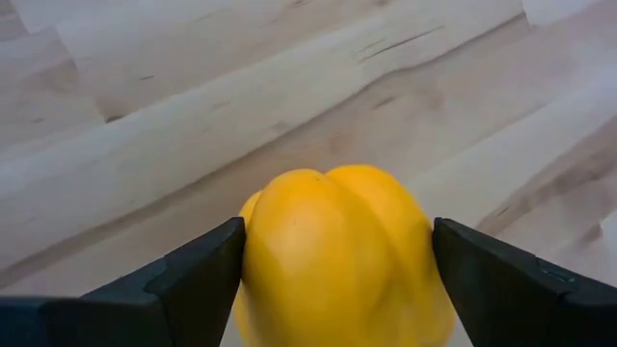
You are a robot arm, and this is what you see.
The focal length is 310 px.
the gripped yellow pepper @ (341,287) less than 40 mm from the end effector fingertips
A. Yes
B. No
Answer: A
